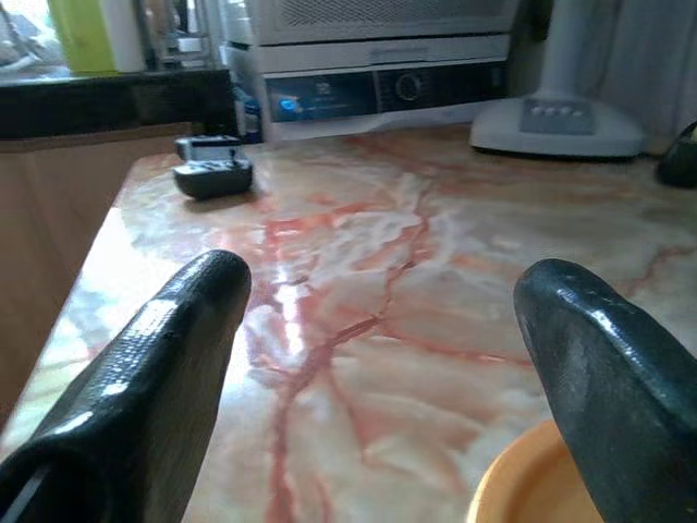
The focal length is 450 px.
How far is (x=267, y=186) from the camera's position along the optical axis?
55.9 centimetres

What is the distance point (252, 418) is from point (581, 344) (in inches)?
7.45

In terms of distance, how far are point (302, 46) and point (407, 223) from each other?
1.736ft

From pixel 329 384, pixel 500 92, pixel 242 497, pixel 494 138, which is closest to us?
pixel 242 497

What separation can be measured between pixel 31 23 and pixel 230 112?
1.861 ft

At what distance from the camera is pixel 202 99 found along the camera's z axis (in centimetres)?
89.0

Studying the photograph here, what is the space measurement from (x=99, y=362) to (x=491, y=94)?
1011 millimetres

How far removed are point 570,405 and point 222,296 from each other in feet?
0.23

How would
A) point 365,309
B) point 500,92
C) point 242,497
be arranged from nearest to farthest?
point 242,497 → point 365,309 → point 500,92

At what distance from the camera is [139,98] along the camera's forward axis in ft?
2.83

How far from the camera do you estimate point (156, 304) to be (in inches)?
3.00

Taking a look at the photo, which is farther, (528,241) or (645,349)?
(528,241)

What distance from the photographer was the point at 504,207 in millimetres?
469

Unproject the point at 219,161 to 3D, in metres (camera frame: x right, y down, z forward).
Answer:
(-0.162, -0.119, 0.544)

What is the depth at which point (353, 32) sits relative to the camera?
32.09 inches

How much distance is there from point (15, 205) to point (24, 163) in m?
0.09

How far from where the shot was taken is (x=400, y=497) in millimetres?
187

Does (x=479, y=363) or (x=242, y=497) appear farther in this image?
(x=479, y=363)

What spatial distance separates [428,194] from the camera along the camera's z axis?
1.676 feet

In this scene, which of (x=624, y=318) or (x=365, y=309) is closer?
(x=624, y=318)

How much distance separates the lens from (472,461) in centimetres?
20.3

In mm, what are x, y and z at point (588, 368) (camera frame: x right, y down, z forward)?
(39, 18, 73)

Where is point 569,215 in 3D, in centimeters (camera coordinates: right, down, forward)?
(22.0, -4.4, 44.6)
